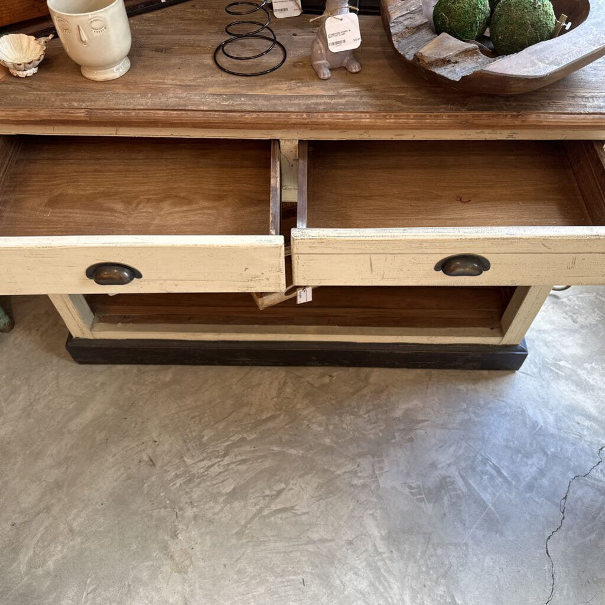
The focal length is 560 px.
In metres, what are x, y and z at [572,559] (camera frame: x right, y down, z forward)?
(0.49, 0.47, 1.03)

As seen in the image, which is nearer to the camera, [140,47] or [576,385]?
[140,47]

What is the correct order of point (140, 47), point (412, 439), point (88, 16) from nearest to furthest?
point (88, 16), point (140, 47), point (412, 439)

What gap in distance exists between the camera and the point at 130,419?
1209 millimetres

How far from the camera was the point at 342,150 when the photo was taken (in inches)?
40.9

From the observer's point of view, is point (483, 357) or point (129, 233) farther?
point (483, 357)

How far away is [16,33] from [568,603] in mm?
1347

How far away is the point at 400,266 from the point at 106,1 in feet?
2.01

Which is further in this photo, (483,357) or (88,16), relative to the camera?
(483,357)

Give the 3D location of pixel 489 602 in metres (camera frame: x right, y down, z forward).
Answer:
(0.33, 0.53, 0.99)

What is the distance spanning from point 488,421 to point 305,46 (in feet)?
2.71

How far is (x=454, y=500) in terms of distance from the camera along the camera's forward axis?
1.09 m

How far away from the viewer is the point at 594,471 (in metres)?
1.14

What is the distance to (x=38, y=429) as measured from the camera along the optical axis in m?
1.20

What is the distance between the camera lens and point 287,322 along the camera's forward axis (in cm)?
119

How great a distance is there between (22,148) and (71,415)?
56 cm

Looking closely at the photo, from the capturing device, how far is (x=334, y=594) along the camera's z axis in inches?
39.3

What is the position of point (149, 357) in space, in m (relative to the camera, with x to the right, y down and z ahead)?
(-0.34, 0.12, 1.26)

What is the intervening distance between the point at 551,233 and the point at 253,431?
707 mm

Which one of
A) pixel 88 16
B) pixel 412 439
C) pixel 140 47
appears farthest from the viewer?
pixel 412 439

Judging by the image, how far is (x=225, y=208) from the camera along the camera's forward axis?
928 mm

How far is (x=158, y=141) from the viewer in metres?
1.04

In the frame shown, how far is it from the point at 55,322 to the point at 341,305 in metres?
0.70
